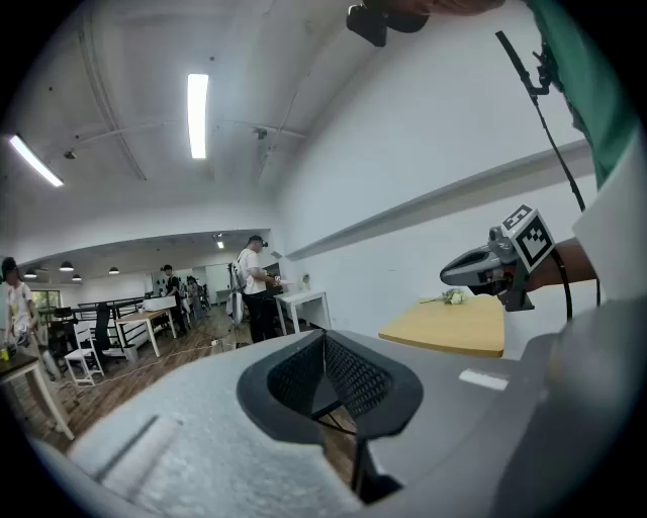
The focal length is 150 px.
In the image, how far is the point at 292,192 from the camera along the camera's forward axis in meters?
2.641

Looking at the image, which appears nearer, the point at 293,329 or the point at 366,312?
the point at 366,312

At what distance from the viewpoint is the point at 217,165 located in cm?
241.6

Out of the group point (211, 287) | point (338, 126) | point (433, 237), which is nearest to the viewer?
point (433, 237)

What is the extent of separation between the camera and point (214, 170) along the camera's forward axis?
8.230 feet

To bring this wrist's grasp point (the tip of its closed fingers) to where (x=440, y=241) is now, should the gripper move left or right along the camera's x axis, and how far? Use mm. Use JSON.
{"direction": "right", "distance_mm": 905}

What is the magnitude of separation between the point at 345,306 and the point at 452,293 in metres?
1.353

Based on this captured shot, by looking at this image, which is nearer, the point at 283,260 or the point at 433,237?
the point at 433,237

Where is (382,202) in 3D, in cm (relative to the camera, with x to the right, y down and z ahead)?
(52.3, -46.1, 122.8)

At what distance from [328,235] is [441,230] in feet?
4.127

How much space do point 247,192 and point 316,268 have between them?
2410 millimetres

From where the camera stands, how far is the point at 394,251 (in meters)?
1.354

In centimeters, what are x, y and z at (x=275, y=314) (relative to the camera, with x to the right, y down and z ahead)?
(-97.5, 121.6, 302.7)

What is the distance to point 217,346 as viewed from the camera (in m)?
2.335

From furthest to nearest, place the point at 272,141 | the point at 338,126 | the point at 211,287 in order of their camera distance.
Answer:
1. the point at 211,287
2. the point at 272,141
3. the point at 338,126

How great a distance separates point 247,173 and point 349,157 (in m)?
2.557

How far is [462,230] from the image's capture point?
0.858 meters

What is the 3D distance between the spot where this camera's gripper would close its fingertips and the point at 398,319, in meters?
1.041

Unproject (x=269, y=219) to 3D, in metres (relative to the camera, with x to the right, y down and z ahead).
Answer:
(-1.204, -0.857, 3.357)

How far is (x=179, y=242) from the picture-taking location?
193.40 inches

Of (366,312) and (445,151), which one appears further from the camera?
(366,312)

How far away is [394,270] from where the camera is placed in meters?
1.373

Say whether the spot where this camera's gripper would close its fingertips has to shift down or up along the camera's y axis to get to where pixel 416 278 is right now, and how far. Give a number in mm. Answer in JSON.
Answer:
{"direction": "down", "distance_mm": 142}

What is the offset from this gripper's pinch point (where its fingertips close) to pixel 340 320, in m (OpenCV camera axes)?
(0.261, 0.892, 2.042)

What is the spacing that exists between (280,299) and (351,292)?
1.205m

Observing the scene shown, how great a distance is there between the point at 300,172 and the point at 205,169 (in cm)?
214.0

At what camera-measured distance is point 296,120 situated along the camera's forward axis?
1736 millimetres
